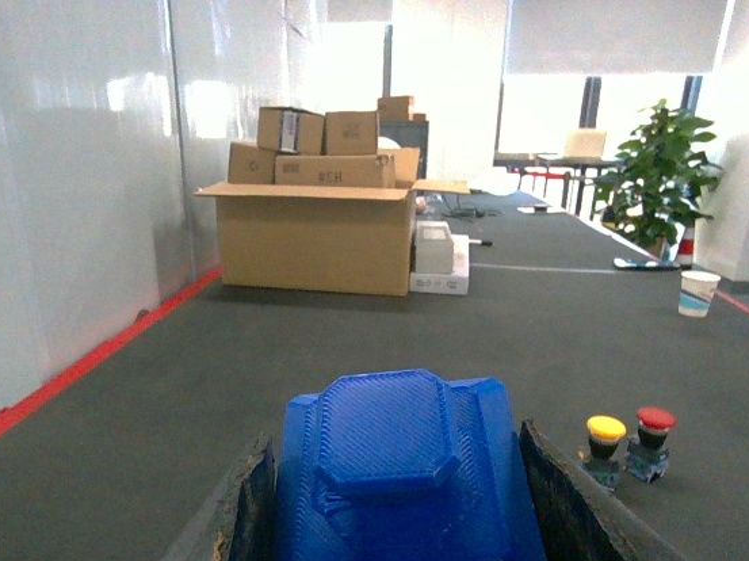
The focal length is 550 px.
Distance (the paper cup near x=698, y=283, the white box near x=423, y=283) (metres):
0.59
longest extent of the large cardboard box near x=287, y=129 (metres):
0.15
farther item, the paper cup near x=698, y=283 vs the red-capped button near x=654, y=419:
paper cup
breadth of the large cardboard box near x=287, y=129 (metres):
0.10
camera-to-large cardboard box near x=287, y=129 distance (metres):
1.28
